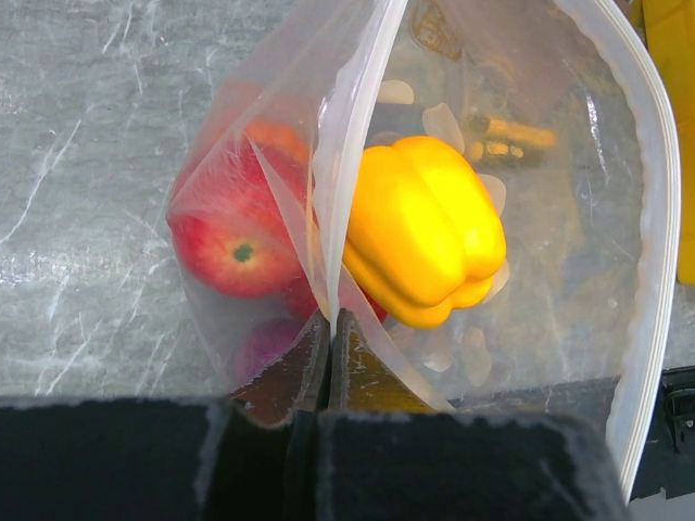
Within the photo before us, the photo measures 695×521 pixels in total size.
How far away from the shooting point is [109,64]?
30.9 centimetres

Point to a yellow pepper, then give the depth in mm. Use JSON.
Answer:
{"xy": [425, 228], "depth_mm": 201}

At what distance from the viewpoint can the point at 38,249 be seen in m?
0.283

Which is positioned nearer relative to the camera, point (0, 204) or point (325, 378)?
point (325, 378)

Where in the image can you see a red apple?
(229, 232)

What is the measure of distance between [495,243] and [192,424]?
0.194m

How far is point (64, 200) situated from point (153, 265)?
0.065 m

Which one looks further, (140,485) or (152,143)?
(152,143)

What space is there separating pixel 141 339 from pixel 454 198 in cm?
21.5

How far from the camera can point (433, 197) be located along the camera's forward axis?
20.8 cm

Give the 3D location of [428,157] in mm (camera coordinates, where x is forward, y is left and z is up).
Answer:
(214, -37, 47)

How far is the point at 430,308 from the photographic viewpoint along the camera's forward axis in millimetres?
212

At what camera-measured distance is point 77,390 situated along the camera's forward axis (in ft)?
0.931

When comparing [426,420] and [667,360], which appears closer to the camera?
[426,420]

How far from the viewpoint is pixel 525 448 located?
32 mm

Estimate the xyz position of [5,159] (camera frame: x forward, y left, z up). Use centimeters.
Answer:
(28.2, 20.4, 6.1)

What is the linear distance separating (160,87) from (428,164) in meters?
0.210

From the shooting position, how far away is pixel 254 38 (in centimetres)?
34.9

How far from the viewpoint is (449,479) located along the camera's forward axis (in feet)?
0.100
